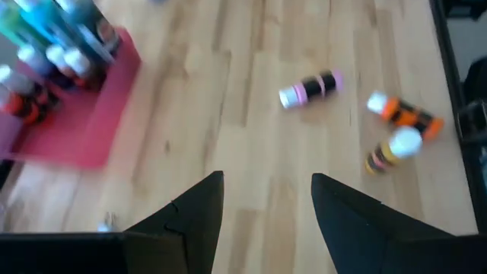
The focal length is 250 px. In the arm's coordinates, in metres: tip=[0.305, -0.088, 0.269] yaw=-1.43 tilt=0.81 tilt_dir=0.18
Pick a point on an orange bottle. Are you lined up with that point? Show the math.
Orange bottle: pixel (401, 113)
Where the gripper would land if lowered vertically: (262, 236)
Offset right in the image ~ 0.205 m
Offset up in the image ~ 0.158 m
Image right, in the arm's axes = (cos(yaw), sin(yaw)) = (cos(-1.43), sin(-1.43)) = (0.140, -0.990)
Image up, in the arm's axes = (-sin(yaw), cos(yaw)) = (0.990, 0.140)
Move = offset right * image right + offset up * image up = 0.205 * (0.140, -0.990) + 0.158 * (0.990, 0.140) = (0.185, -0.181) m
Goal = tip + move = (0.305, -0.088) + (0.185, -0.181) = (0.490, -0.269) m
Length of the move = sqrt(0.185**2 + (-0.181)**2) = 0.259 m
Lined up (within 0.02 m)? 0.259 >= 0.02, so no
